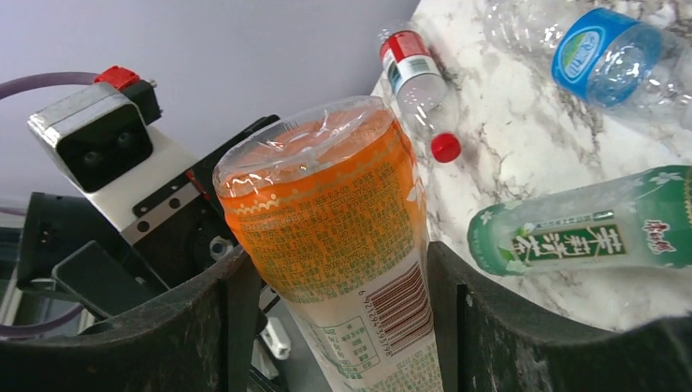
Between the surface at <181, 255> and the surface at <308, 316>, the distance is 13.2 centimeters.
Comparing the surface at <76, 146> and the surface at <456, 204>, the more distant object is the surface at <456, 204>.
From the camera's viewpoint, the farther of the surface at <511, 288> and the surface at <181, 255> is the surface at <511, 288>.
